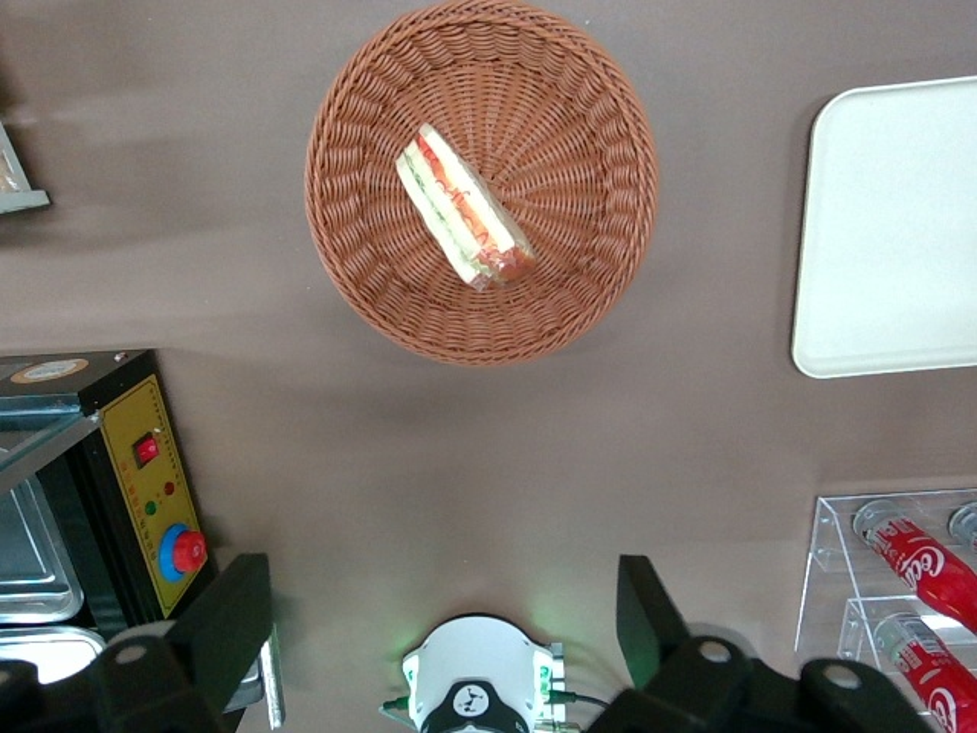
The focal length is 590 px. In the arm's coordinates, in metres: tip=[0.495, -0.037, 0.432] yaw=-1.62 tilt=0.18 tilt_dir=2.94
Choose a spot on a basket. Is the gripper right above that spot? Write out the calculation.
Basket: pixel (481, 179)
Where the gripper would land: (489, 277)
Error right in the image ≈ -0.004 m
Error up in the image ≈ 0.092 m
Image right, in the arm's axes = (cos(yaw), sin(yaw)) = (cos(-1.62), sin(-1.62)) = (-0.049, -0.999)
Image up, in the arm's axes = (-sin(yaw), cos(yaw)) = (0.999, -0.049)
Move = error right × image right + error up × image up = -0.004 × (-0.049, -0.999) + 0.092 × (0.999, -0.049) = (0.092, -0.001) m
New position = tip + move = (0.495, -0.037) + (0.092, -0.001) = (0.587, -0.038) m
Distance to move = √(0.092² + (-0.001)²) = 0.092 m
Lined up (within 0.02 m)? 0.092 ≥ 0.02, so no
